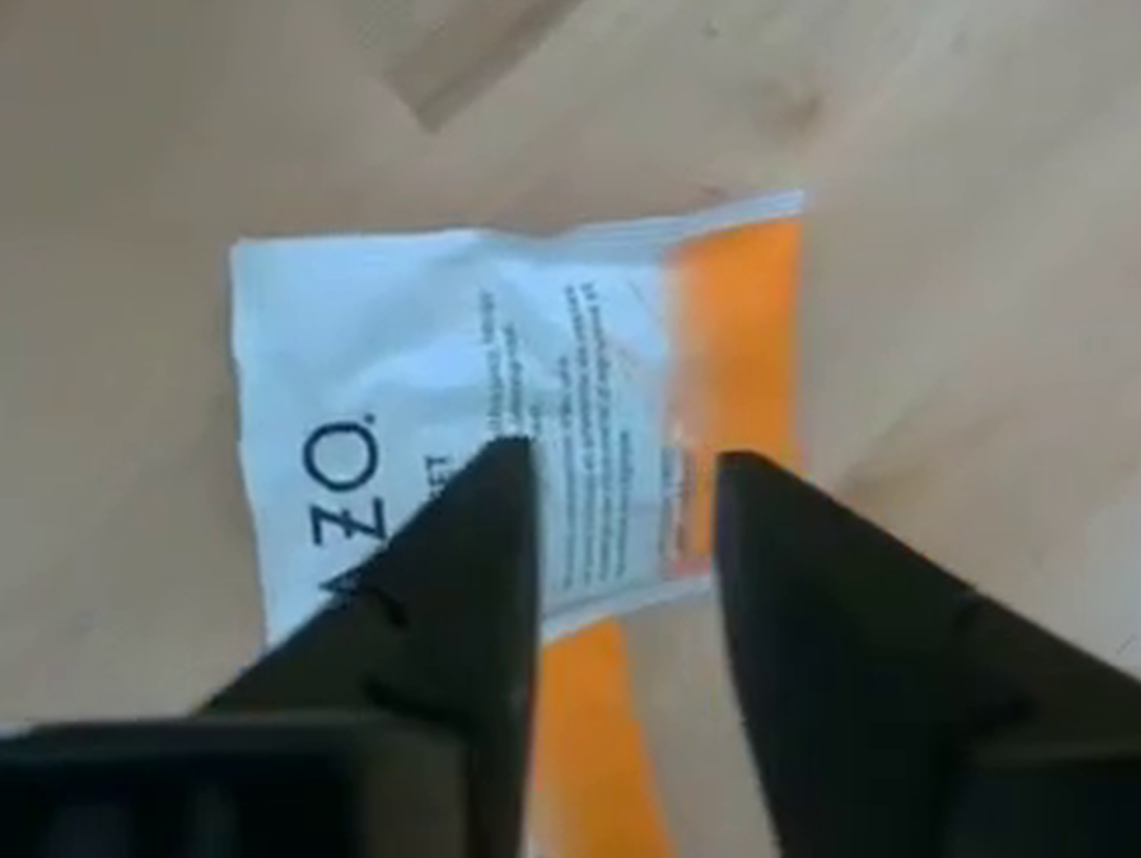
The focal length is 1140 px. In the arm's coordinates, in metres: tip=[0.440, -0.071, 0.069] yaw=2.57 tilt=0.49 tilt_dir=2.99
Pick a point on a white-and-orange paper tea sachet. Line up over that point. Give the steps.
White-and-orange paper tea sachet: at (530, 407)
Spot straight below the gripper: (446, 383)
Offset right in the image ≈ 0.012 m
Offset up in the image ≈ -0.004 m
Image right, in the arm's axes = (cos(yaw), sin(yaw)) = (cos(2.57), sin(2.57)) = (-0.841, 0.541)
Image up, in the arm's axes = (-sin(yaw), cos(yaw)) = (-0.541, -0.841)
Move = offset right * image right + offset up * image up = 0.012 * (-0.841, 0.541) + (-0.004) * (-0.541, -0.841) = (-0.008, 0.010) m
Goal = tip + move = (0.440, -0.071) + (-0.008, 0.010) = (0.432, -0.061) m
Distance to move = sqrt((-0.008)^2 + 0.010^2) = 0.013 m
Lined up before the move (within 0.02 m)? 0.013 < 0.02, so yes
